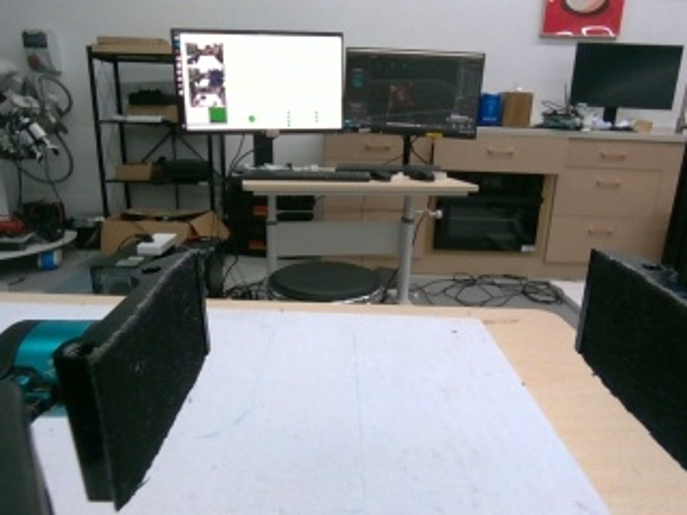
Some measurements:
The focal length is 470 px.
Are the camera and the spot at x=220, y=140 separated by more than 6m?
No
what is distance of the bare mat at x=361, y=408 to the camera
~0.31m
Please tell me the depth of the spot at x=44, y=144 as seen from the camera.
~2.73m
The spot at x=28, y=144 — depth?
~2.69m
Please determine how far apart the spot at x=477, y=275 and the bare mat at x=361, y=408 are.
~2.65m
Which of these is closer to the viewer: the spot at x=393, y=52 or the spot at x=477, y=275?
The spot at x=393, y=52
